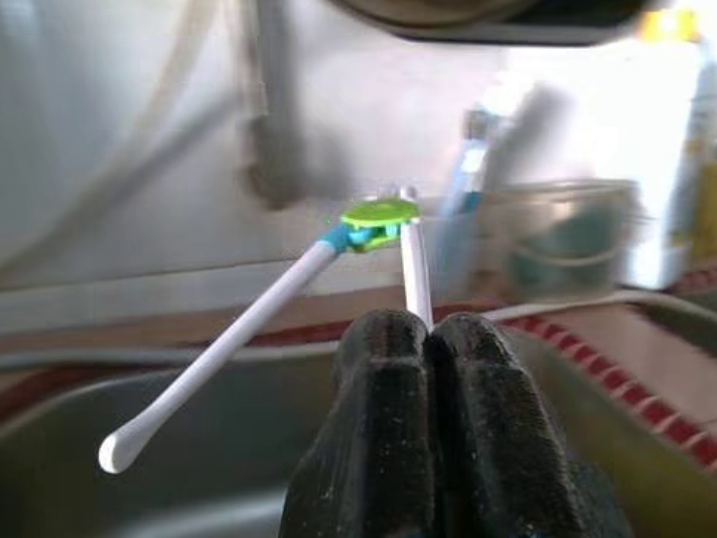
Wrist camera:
Seen from the camera, of the point at (577, 102) and the point at (73, 359) the further one is the point at (577, 102).
Seen from the camera, the point at (386, 39) lies at a depth of 491 millimeters.
Between the point at (225, 519) and the point at (373, 464), the one more in the foreground is the point at (373, 464).
The camera depth at the point at (640, 322) is 458 millimeters.
The depth of the point at (413, 52) is 500 millimeters.
